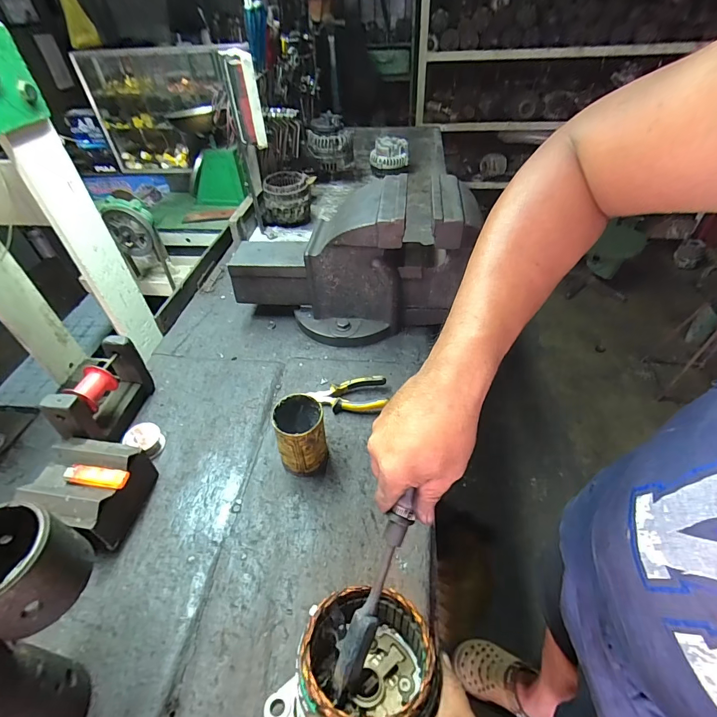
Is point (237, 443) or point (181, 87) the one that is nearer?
point (237, 443)

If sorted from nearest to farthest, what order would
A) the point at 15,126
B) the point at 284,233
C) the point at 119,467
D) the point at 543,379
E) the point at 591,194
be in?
the point at 591,194 < the point at 119,467 < the point at 15,126 < the point at 284,233 < the point at 543,379

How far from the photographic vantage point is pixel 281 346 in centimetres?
83.2

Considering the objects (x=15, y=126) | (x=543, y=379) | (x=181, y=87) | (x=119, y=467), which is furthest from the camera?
(x=543, y=379)

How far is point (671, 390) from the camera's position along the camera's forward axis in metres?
1.75

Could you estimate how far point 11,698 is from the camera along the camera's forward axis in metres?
0.32

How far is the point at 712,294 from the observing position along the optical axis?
1527 mm

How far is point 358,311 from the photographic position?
0.80 metres

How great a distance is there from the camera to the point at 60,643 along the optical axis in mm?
453

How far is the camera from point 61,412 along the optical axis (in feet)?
1.74

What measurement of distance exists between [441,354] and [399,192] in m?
0.47

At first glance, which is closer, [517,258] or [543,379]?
[517,258]

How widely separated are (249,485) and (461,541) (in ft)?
3.13

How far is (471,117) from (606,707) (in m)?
2.79

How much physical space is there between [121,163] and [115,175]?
6.9cm

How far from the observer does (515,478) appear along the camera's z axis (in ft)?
4.83

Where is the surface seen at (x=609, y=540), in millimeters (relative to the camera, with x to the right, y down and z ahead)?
(231, 167, 353)

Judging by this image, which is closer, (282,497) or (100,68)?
(282,497)

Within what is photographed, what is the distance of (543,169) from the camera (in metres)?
0.32

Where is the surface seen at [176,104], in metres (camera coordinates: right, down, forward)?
(-0.692, -0.963, 1.456)

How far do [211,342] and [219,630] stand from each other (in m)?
0.55

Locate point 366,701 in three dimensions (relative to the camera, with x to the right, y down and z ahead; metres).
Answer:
(0.008, 0.338, 0.377)

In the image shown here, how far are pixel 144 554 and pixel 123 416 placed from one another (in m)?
0.24
